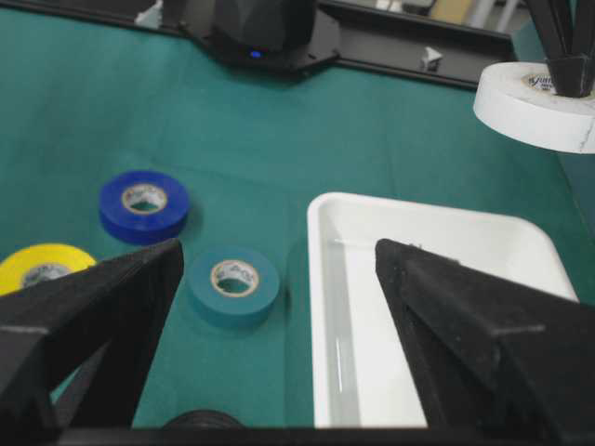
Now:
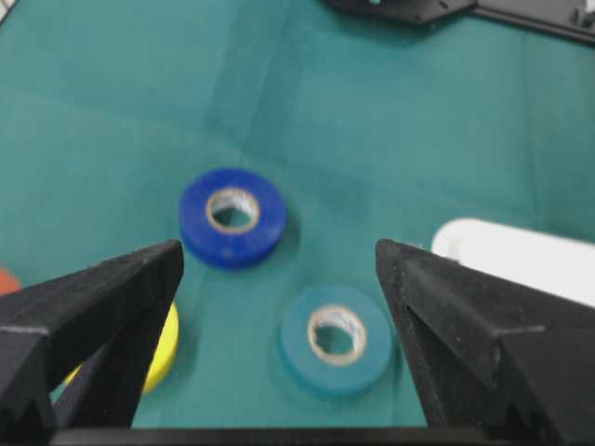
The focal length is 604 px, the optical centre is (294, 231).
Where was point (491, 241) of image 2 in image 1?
[354, 205]
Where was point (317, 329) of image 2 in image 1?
[218, 276]
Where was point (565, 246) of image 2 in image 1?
[412, 205]
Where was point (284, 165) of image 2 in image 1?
[187, 170]
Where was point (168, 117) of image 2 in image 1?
[88, 140]
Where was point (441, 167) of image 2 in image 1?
[317, 168]
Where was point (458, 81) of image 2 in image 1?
[328, 110]
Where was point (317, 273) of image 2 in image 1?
[218, 243]
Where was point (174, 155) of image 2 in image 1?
[93, 166]
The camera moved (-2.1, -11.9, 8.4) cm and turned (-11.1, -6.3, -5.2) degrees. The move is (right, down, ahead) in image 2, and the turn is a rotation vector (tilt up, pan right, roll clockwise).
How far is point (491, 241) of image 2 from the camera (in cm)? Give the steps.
Same point in image 1: (354, 205)
Lens distortion: small
With the camera's turn undone = (354, 205) rotated by (11.1, 6.3, 5.2) degrees = (432, 93)
Disparity in y = 93 - 241 = -148 px
Pixels from centre = 93 - 231 = -138 px
Depth = (focal length · move down - pixels from centre · move ahead) / disparity = (604 · (-11.9) - (-138) · 8.4) / (-148) = (-7187.6 - (-1159.2)) / (-148) = -6028.4 / (-148) = 40.7 cm
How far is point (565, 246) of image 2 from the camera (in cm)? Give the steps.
Same point in image 1: (412, 205)
Lens distortion: small
With the camera's turn undone = (412, 205) rotated by (11.1, 6.3, 5.2) degrees = (494, 98)
Disparity in y = 98 - 246 = -148 px
Pixels from centre = 98 - 231 = -133 px
Depth = (focal length · move down - pixels from centre · move ahead) / disparity = (604 · (-11.9) - (-133) · 8.4) / (-148) = (-7187.6 - (-1117.2)) / (-148) = -6070.4 / (-148) = 41.0 cm
